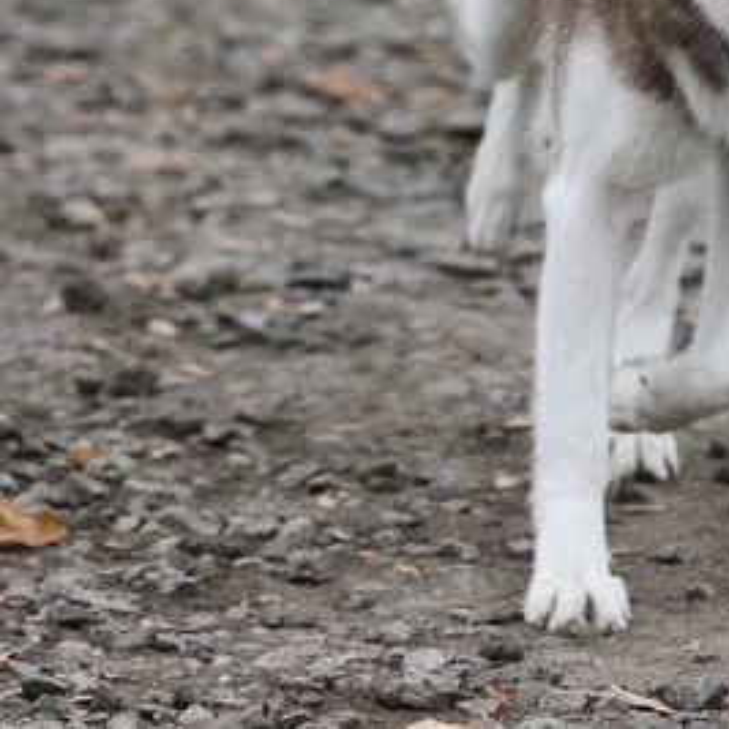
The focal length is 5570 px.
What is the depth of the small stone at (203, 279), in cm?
1246.1
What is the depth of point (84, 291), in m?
11.945
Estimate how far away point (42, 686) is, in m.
8.242
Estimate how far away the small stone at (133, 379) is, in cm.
1121.1
